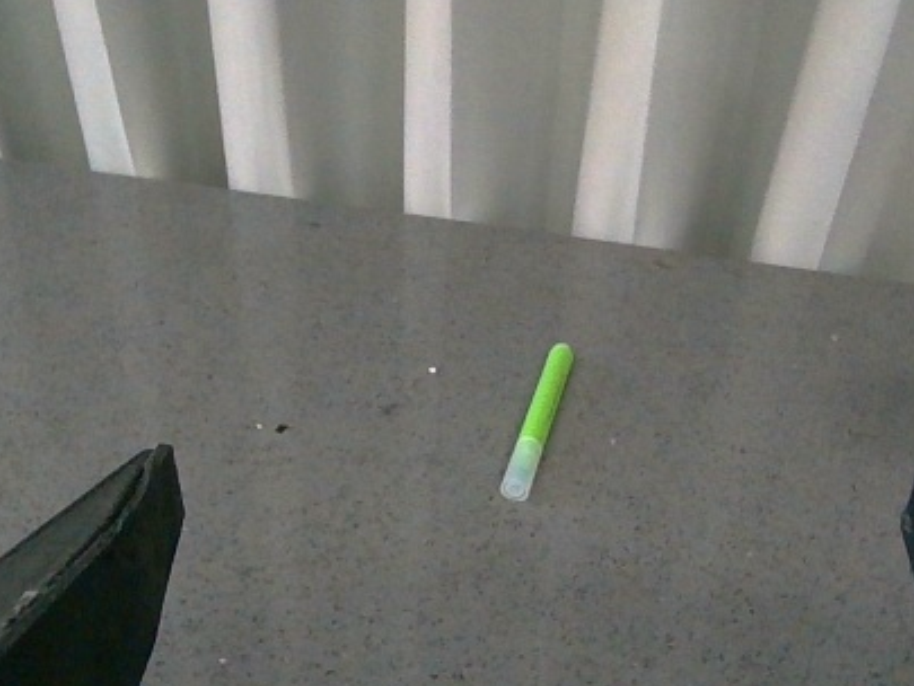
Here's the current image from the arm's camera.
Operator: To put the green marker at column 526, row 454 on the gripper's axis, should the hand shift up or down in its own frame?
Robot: down
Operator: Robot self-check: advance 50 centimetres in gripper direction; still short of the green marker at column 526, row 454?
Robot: no
